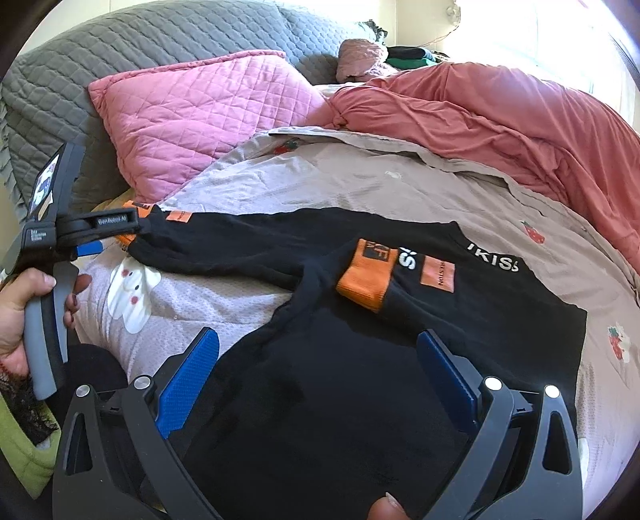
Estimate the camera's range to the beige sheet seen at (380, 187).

42.2 centimetres, roughly.

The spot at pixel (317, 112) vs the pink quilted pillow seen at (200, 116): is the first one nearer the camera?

no

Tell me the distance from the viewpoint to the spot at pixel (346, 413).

The spot at pixel (346, 413) sits about 16.2 centimetres away.

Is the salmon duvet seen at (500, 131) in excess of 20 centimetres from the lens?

yes

